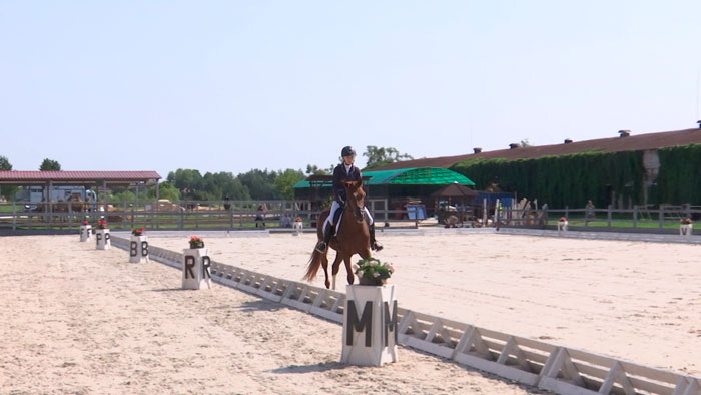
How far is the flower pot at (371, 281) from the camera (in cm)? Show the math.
Edge pixels: (358, 281), (387, 282)
Physical size ~ 26.5 cm
Apparent size = sqrt((387 - 358)**2 + (282 - 281)**2) = 29 px
Focal length ~ 880 px
Depth = focal length * physical size / apparent size = 880 * 26.5 / 29 = 804.1 cm
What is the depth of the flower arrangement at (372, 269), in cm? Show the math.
Edge pixels: (354, 271), (393, 271)
Physical size ~ 36.0 cm
Apparent size = 393 - 354 = 39 px
Depth = focal length * physical size / apparent size = 880 * 36.0 / 39 = 812.3 cm
